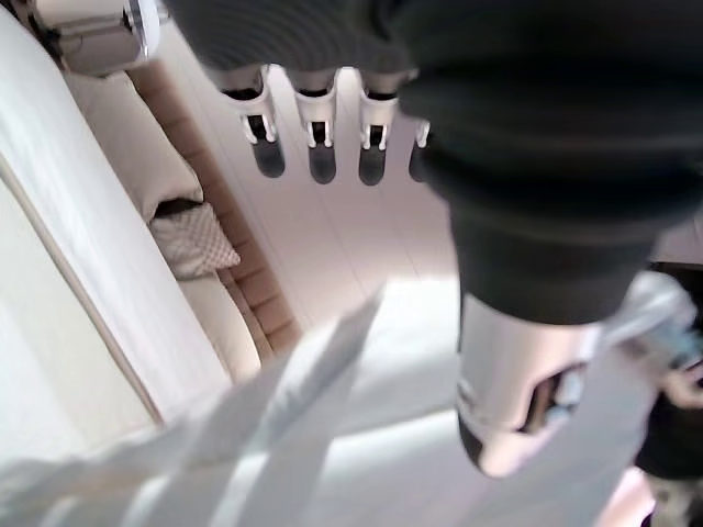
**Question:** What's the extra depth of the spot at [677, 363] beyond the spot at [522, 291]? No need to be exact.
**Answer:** 4 inches

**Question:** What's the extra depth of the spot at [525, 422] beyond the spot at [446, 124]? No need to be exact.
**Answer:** 1 inch

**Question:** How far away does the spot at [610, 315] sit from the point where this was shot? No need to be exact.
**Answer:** 3 inches

